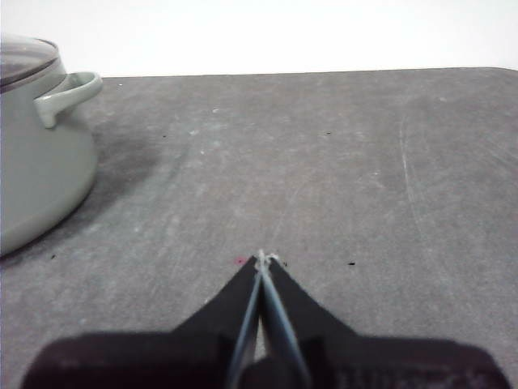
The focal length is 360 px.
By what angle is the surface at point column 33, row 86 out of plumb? About 21°.
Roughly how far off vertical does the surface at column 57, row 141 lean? About 2°.
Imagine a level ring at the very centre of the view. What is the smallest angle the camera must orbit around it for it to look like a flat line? About 34°.
